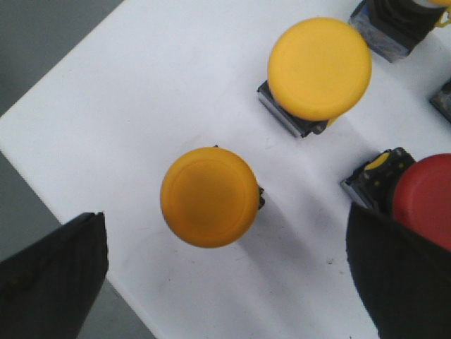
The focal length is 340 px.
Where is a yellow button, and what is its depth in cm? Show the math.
Pixel: (320, 60)
Edge pixels: (268, 69), (371, 69)
Span in the image = 371 - 268 = 103 px
Real span ~ 3.7 cm
Distance from the camera = focal length * real span / span in the image = 340 * 3.7 / 103 = 12.2 cm
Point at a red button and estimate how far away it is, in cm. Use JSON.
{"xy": [421, 198], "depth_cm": 12.3}
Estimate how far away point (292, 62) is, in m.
0.129
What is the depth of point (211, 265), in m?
0.202
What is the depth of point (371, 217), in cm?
9.3
